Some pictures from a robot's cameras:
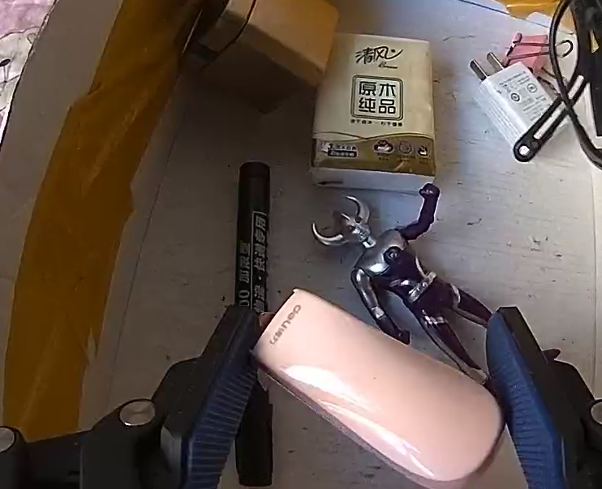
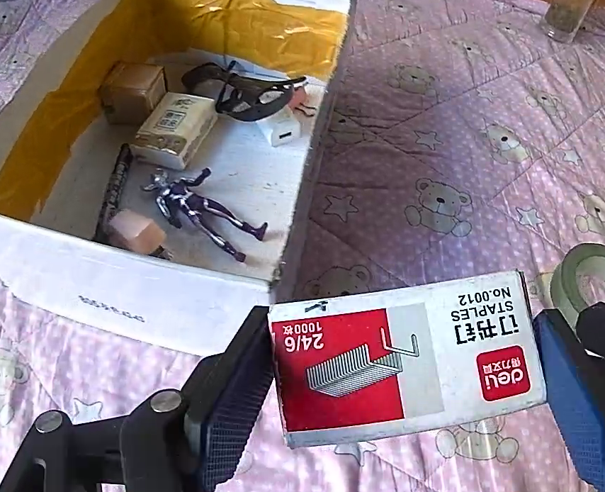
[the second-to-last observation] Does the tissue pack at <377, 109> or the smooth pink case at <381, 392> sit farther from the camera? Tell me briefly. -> The tissue pack, it's more distant.
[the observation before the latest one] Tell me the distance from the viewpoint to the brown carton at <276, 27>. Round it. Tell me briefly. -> The camera is 0.19 metres from the brown carton at <276, 27>.
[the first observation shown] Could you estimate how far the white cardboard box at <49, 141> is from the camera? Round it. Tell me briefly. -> Its depth is about 0.12 metres.
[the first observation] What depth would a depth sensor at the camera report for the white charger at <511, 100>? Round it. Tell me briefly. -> 0.22 metres, roughly.
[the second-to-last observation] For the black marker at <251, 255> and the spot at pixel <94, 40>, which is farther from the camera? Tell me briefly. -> The black marker at <251, 255> is farther.
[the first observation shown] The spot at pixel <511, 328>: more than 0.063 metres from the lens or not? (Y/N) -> Y
